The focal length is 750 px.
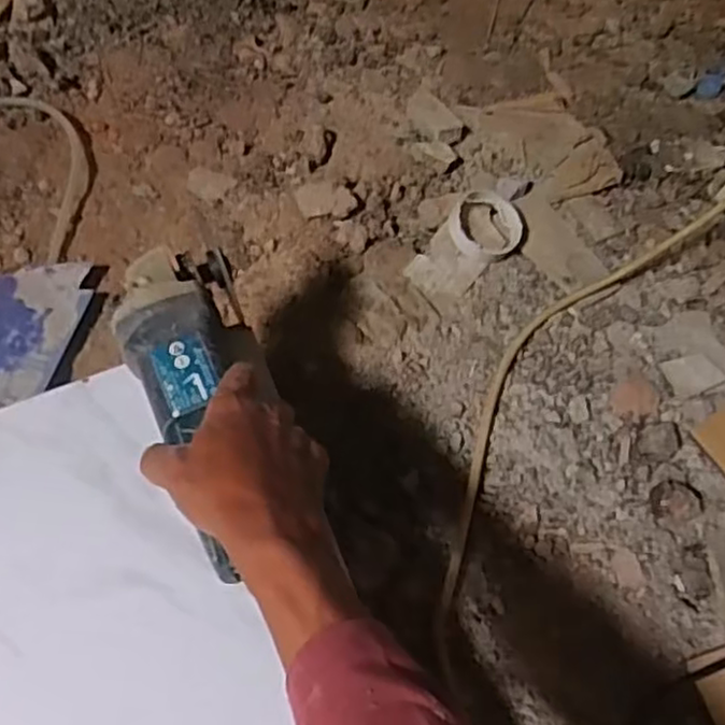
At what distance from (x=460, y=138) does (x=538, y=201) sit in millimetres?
128

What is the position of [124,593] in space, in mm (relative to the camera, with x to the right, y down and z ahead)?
(-159, 154, 500)

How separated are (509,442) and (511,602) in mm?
143

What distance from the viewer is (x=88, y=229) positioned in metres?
0.817

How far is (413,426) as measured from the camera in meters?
0.680

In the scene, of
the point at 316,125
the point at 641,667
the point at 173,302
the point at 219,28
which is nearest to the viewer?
the point at 173,302

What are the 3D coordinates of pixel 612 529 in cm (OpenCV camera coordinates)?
(21.6, 14.4, 64.6)

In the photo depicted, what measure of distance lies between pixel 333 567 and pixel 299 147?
2.005 feet

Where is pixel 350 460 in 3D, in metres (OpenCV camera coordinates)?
(-0.011, 0.086, 0.656)

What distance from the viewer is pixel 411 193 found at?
2.780ft

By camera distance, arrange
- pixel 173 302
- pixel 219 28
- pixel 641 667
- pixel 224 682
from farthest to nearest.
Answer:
1. pixel 219 28
2. pixel 641 667
3. pixel 173 302
4. pixel 224 682

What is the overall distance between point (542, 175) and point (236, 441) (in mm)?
584

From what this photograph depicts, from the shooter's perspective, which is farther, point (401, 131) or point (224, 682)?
point (401, 131)

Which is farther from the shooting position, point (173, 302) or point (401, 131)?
point (401, 131)

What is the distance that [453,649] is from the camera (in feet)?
1.898

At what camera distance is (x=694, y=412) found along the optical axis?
712mm

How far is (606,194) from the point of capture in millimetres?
869

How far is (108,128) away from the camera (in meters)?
0.886

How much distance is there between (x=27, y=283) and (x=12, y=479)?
0.987ft

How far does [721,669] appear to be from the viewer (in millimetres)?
580

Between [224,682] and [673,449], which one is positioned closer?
[224,682]

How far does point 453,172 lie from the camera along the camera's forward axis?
868 millimetres

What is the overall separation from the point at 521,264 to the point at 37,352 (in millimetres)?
500
